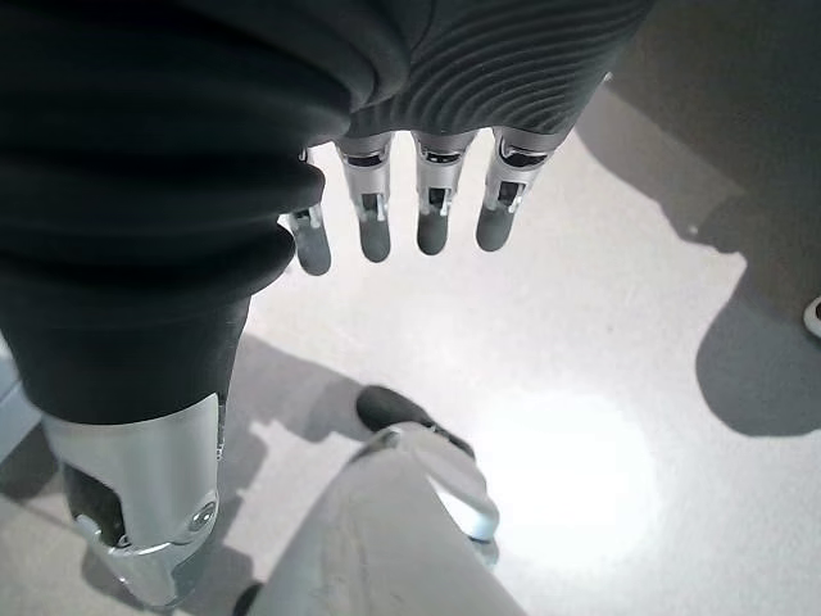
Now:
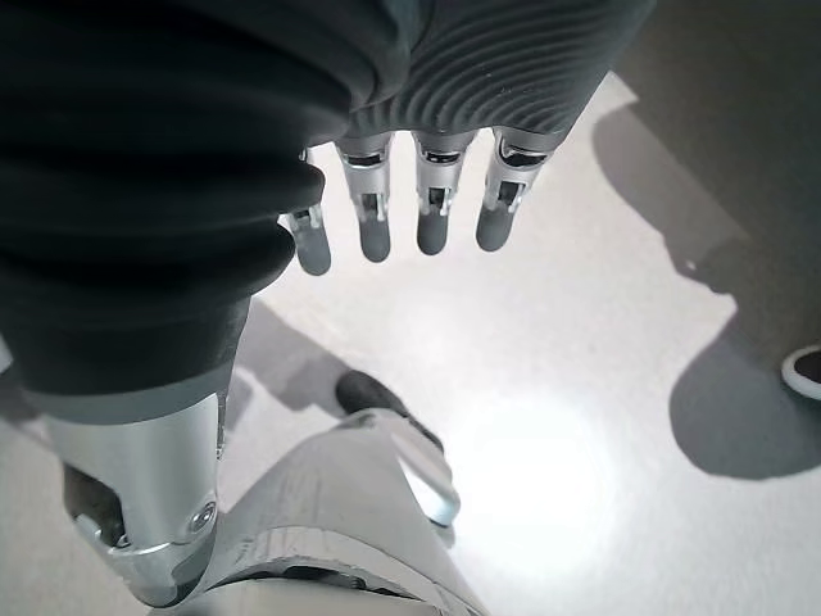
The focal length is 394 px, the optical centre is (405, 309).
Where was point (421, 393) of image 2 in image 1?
[443, 398]
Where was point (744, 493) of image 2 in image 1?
[788, 451]
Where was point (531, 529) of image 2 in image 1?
[577, 521]
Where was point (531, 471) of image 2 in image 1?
[567, 461]
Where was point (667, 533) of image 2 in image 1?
[716, 504]
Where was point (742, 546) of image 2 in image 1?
[794, 505]
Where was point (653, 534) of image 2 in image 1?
[702, 507]
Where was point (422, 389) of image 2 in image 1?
[444, 394]
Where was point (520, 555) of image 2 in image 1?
[569, 549]
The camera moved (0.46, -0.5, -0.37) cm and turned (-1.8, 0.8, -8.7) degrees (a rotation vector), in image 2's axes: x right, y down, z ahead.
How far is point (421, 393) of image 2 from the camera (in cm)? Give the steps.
Match in image 1: (443, 398)
Lens distortion: small
Without the rotation = (443, 398) rotated by (1.8, -0.8, 8.7) degrees = (424, 389)
Parallax in y = 389 - 393 = -4 px, too small to triangulate
Depth ≈ 52.7 cm
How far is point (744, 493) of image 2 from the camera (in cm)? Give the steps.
Match in image 1: (788, 451)
Lens distortion: small
Without the rotation = (788, 451) rotated by (1.8, -0.8, 8.7) degrees = (749, 490)
Parallax in x = 749 - 744 = 5 px, too small to triangulate
Depth ≈ 53.2 cm
